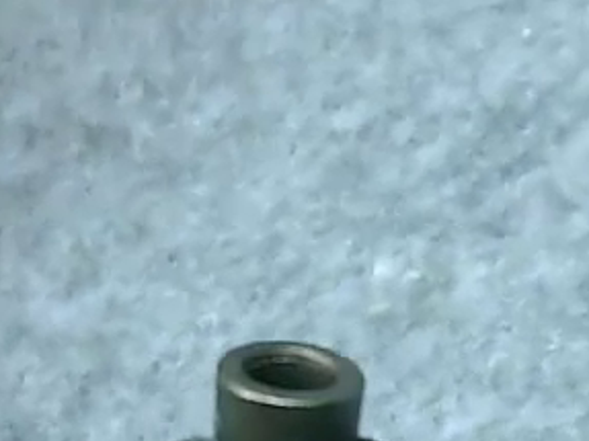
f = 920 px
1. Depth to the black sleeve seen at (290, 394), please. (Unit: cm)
Roughly 10.6 centimetres.
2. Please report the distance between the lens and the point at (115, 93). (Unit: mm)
Its depth is about 188 millimetres.
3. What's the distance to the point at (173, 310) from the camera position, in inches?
About 7.0 inches.
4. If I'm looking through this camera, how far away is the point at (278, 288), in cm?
That's 17.0 centimetres.
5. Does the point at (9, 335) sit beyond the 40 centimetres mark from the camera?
Nope.
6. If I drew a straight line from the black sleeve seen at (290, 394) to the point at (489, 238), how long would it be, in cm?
The distance is about 6.4 centimetres.
